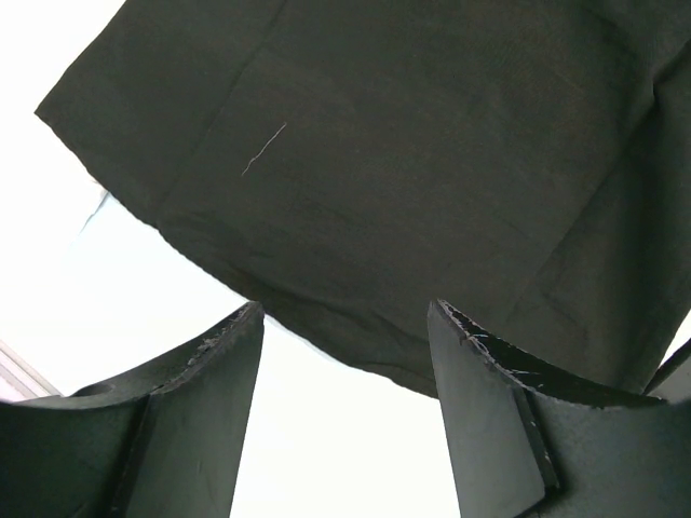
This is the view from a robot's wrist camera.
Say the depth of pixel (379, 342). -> Around 12.9 inches.
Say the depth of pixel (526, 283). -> Around 12.2 inches.
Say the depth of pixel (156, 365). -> Around 3.6 inches.
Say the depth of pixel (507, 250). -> Around 12.2 inches.
